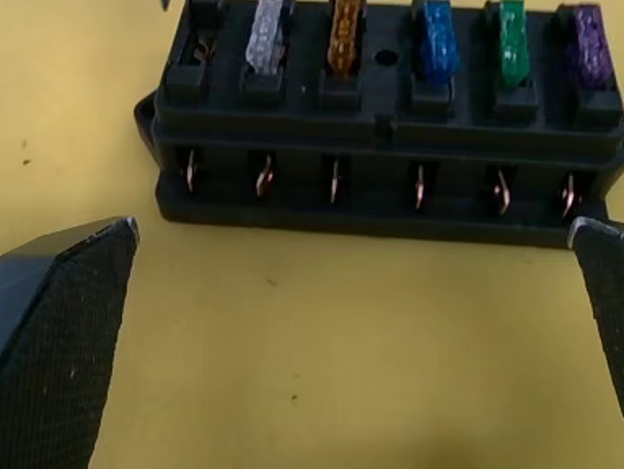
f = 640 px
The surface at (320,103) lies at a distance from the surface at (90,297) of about 0.06 m.
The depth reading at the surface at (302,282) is 0.13 m.
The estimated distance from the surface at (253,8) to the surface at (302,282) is 0.06 m.
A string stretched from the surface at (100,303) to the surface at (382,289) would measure 0.06 m.
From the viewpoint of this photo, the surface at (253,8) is 0.14 m away.
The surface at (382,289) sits 0.13 m from the camera.
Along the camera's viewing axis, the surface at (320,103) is 0.12 m out.
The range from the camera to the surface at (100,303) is 0.09 m.
